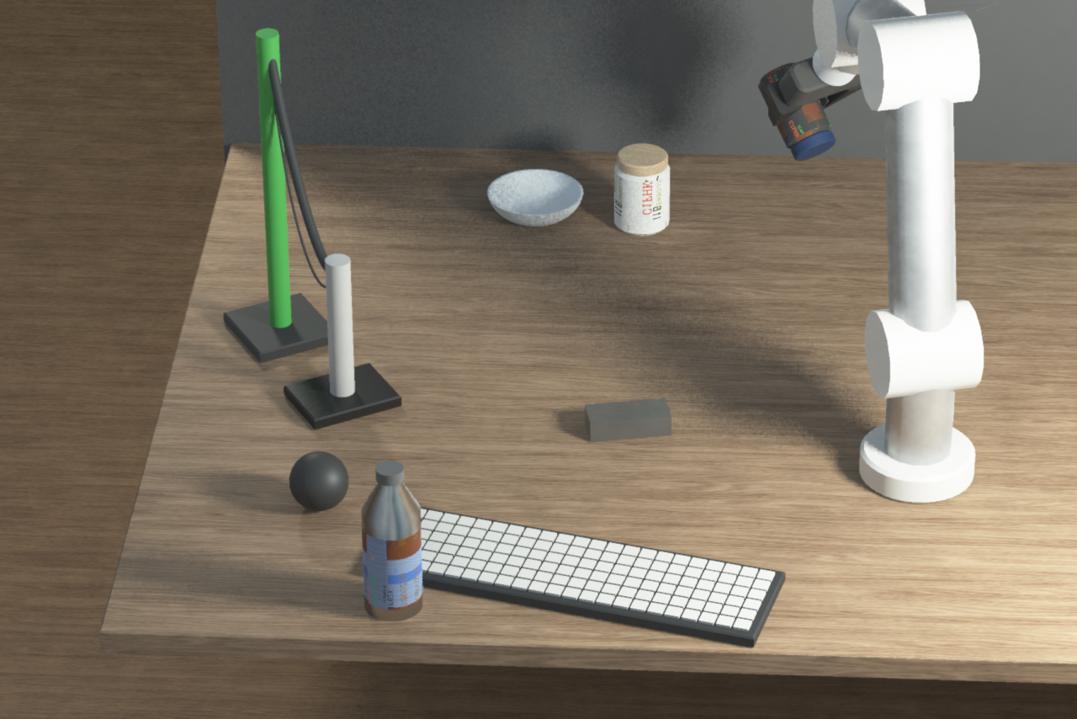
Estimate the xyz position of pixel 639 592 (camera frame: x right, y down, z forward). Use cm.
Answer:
(10.9, 24.9, 403.6)

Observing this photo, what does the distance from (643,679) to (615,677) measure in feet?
0.124

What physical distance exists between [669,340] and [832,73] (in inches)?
14.86

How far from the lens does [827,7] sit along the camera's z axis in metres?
4.300

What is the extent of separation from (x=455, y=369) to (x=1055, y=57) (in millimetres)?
925

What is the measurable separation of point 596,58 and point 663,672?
862 millimetres

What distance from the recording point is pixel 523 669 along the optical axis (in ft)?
16.816

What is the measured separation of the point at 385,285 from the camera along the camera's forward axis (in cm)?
462.4

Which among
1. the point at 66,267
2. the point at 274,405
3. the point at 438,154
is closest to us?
the point at 274,405

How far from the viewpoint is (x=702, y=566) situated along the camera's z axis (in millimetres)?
4077

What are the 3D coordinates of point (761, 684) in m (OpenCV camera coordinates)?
(0.302, 0.439, 5.096)

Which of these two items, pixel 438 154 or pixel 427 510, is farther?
pixel 438 154

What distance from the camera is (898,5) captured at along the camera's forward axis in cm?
420.2

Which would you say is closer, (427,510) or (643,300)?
(427,510)

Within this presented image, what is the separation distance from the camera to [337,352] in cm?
434.6

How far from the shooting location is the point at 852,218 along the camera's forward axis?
15.628ft

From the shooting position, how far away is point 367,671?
16.810 feet
